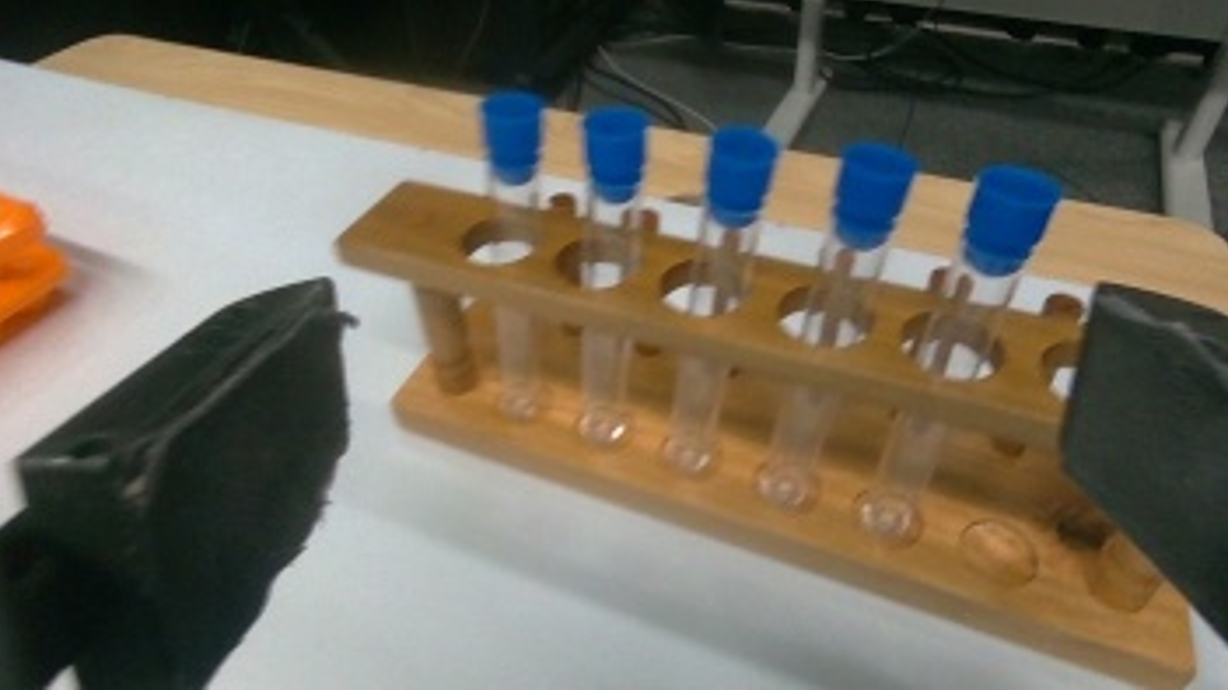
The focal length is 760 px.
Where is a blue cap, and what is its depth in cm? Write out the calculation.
Pixel: (876, 173)
Opposite edges: (861, 245), (883, 146)
Apparent size = √((883 − 861)² + (245 − 146)²) = 101 px
Physical size ≈ 2.2 cm
Depth = focal length × physical size / apparent size = 760 × 2.2 / 101 = 16.6 cm
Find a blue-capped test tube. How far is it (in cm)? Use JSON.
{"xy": [1016, 197], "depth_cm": 15.1}
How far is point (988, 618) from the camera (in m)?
0.205
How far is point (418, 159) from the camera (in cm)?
41.5
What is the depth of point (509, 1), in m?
1.569
